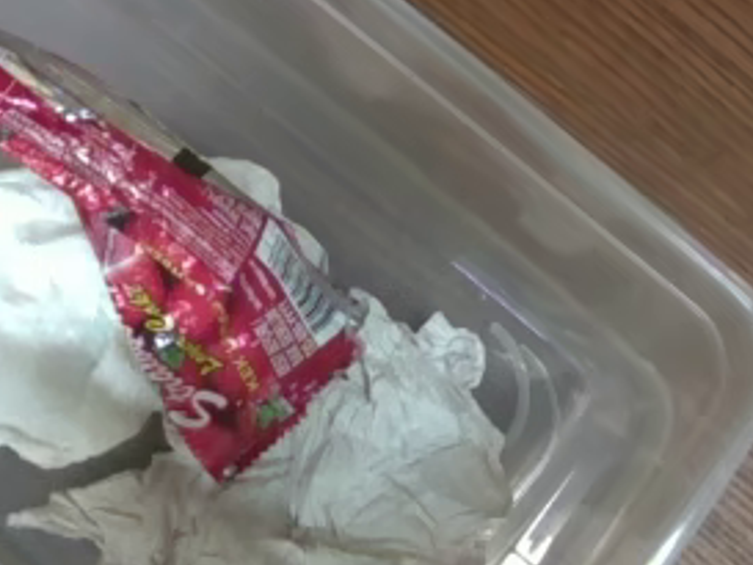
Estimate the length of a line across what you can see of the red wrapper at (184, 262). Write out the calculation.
True size ≈ 12.6 cm
Endpoints: (20, 44), (300, 416)
Size in the image = √((300 − 20)² + (416 − 44)²) = 466 px
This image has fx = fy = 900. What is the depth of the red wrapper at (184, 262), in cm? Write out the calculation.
Distance = focal length × true size ÷ size in the image = 900 × 12.6 ÷ 466 = 24.3 cm
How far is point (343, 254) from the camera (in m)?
0.29
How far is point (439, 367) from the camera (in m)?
0.27
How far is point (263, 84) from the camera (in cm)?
29.4
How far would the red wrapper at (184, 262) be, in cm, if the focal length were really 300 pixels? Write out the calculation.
Distance = focal length × true size ÷ size in the image = 300 × 12.6 ÷ 466 = 8.1 cm
